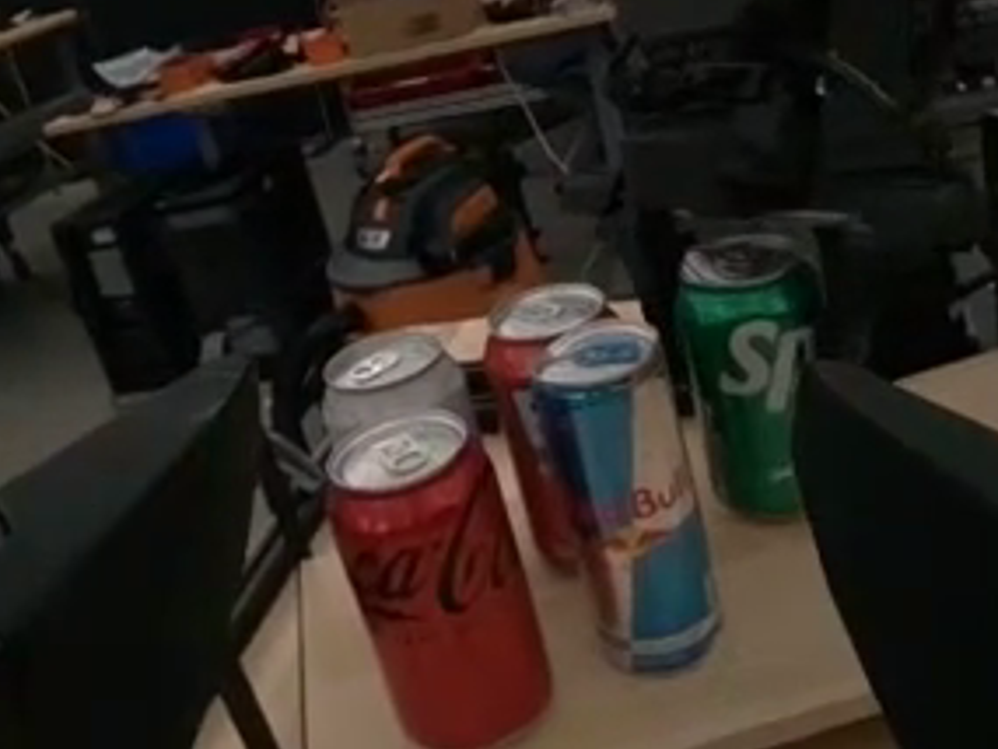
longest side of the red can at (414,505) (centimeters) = 12.9
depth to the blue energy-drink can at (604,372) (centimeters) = 42.2
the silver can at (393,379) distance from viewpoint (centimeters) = 48.4
